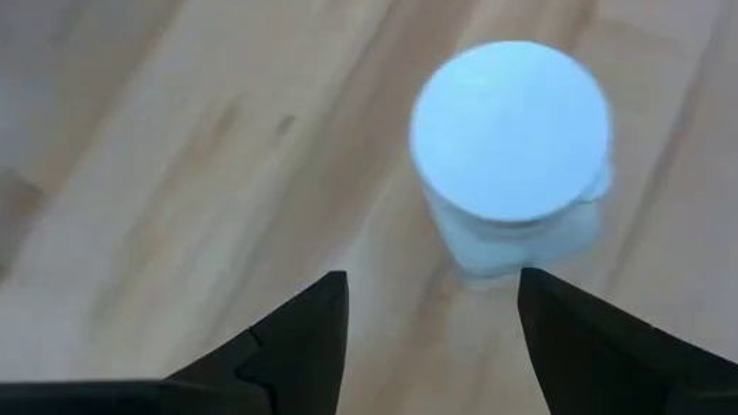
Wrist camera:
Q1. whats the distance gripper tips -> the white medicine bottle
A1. About 4.0 cm.

